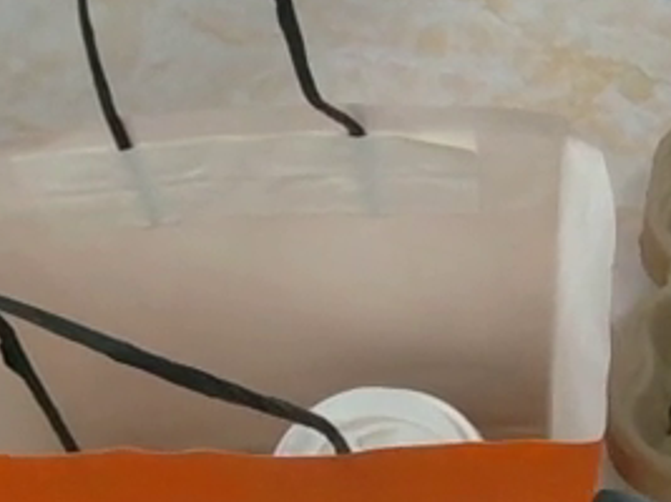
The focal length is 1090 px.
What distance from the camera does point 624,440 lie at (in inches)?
18.98

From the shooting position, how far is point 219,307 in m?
0.41

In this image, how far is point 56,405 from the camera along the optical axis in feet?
1.40

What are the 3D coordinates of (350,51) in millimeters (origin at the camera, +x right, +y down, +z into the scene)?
(9, -133, 752)

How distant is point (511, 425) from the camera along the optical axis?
46.0 centimetres

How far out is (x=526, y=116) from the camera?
0.34 metres

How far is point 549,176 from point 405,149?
4.6cm

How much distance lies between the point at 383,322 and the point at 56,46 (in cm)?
47.3

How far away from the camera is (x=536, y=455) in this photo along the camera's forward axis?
271mm

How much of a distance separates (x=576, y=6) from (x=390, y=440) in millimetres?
439

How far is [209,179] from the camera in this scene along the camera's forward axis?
14.34 inches

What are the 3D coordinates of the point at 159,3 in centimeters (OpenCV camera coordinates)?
(-12.9, -17.9, 81.1)

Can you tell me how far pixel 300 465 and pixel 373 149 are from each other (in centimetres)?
11.6

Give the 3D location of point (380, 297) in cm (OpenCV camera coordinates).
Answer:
(1.6, 1.8, 40.6)

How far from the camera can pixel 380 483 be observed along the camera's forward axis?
281 millimetres

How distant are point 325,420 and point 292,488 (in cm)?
13.2

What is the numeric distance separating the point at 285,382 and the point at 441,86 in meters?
0.33

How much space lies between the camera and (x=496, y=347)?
423mm
